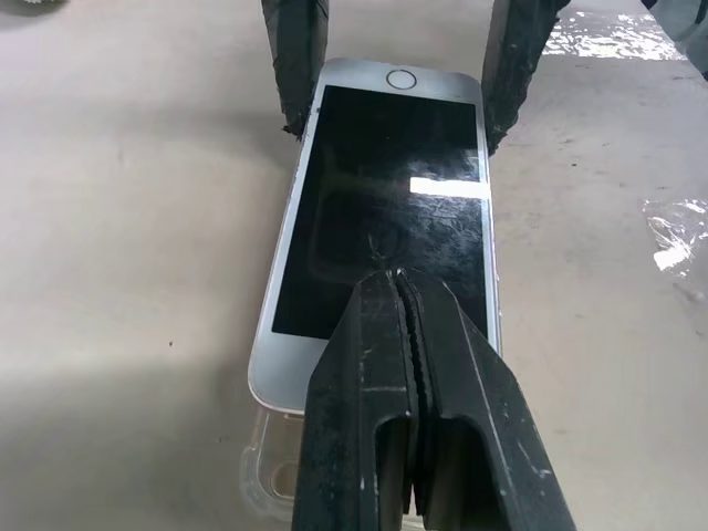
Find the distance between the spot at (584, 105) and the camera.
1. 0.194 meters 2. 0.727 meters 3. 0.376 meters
1
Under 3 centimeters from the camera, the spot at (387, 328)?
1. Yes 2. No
2
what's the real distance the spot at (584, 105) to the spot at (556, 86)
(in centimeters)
1.6 centimeters
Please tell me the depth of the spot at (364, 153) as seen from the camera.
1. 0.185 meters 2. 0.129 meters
2
